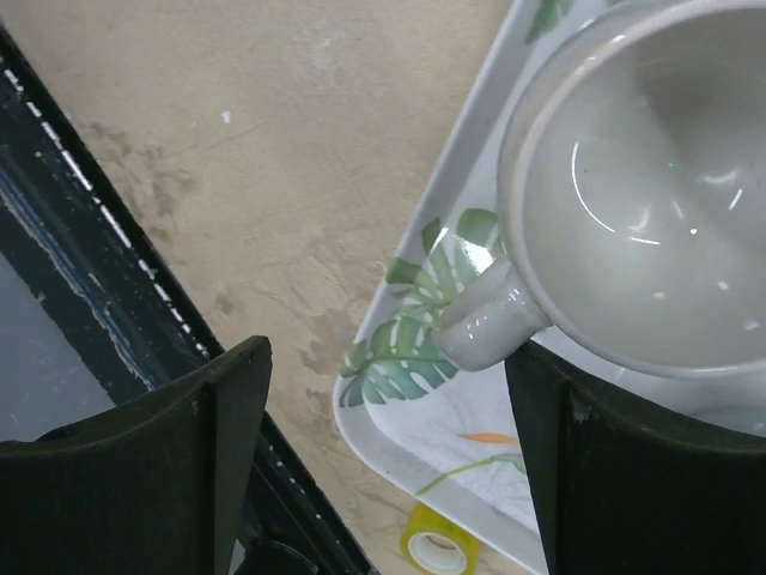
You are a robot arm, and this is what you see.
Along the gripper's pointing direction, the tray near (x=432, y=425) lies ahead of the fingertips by 2.3 cm.
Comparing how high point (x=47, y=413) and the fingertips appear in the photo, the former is lower.
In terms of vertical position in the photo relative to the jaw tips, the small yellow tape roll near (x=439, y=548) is further down.
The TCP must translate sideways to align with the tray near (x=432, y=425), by 2.4 cm right.
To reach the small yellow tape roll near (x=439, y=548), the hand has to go right.
